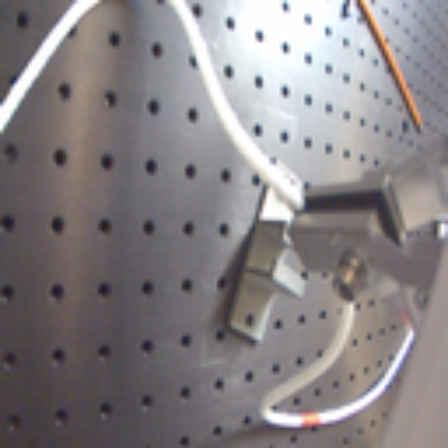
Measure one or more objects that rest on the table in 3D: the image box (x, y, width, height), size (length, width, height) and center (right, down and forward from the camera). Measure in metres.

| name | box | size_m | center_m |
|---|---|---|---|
| metal bracket | [231, 189, 73, 154] | [0.072, 0.030, 0.029] | [0.032, 0.021, 0.230] |

